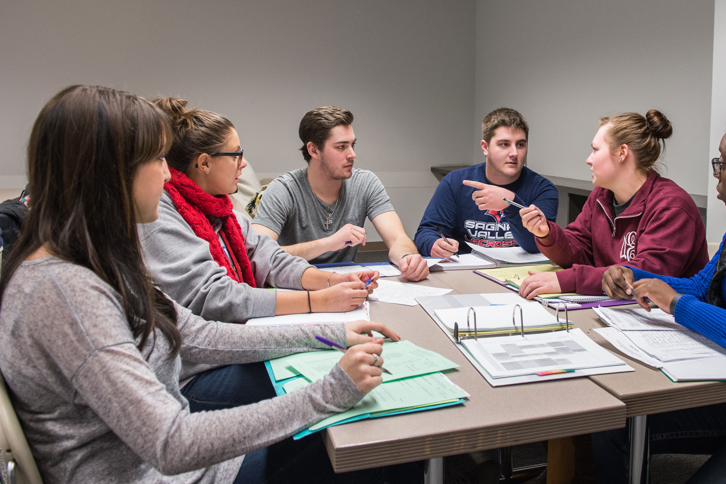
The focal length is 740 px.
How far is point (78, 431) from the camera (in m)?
1.074
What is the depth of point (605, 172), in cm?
204.3
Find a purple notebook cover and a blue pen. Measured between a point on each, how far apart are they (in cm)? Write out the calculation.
Purple notebook cover: at (569, 307), depth ≈ 168.7 cm
Blue pen: at (341, 348), depth ≈ 138.9 cm
Offset across the image ≈ 48.3 cm
Depth offset = 168.7 - 138.9 = 29.8 cm
Total distance = √(offset across the image² + depth offset²) = √(48.3² + 29.8²) = 56.8 cm
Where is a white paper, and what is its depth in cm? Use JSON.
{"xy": [537, 354], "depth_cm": 136.1}
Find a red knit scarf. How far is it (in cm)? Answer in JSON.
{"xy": [203, 227], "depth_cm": 171.4}
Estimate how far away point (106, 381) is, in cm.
101.8
